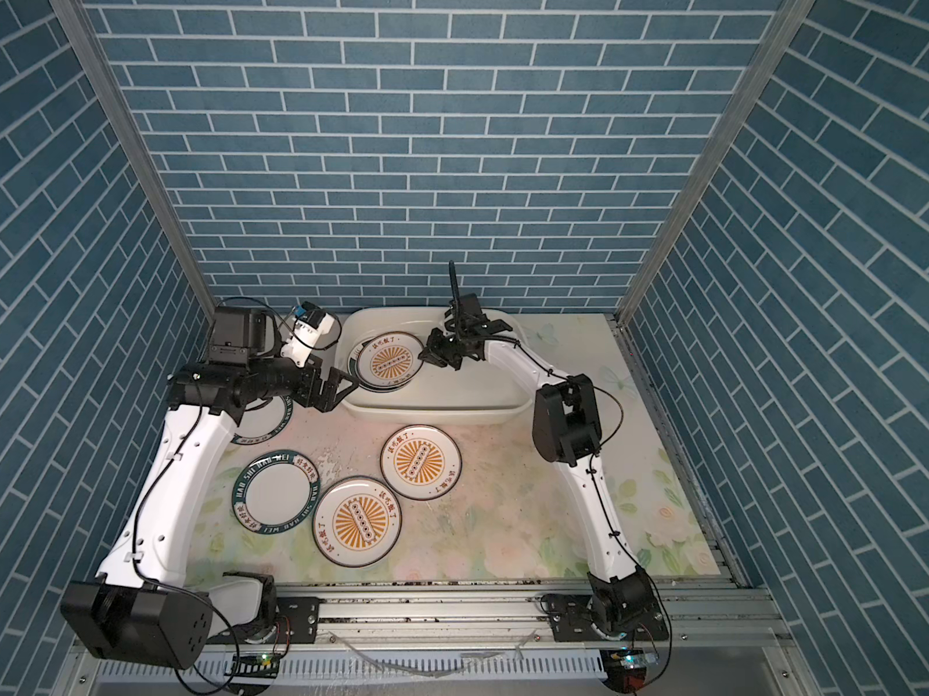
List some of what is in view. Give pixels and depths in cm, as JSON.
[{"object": "aluminium mounting rail", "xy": [704, 616], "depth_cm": 77.2}]
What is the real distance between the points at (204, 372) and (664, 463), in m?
0.97
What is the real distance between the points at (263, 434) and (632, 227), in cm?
101.9
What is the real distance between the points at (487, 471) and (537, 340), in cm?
43.5
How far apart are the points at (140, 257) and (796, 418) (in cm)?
129.2
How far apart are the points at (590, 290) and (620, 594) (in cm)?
80.4
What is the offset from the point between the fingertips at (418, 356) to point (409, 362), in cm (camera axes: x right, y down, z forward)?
-2.3, 1.3, 1.0
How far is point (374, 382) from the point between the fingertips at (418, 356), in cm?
12.8
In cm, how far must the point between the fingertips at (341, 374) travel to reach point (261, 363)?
16.1
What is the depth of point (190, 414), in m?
0.47
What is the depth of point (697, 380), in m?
0.97
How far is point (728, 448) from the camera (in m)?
0.88
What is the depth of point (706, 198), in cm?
94.9
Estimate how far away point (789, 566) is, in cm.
74.1
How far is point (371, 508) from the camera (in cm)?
87.8
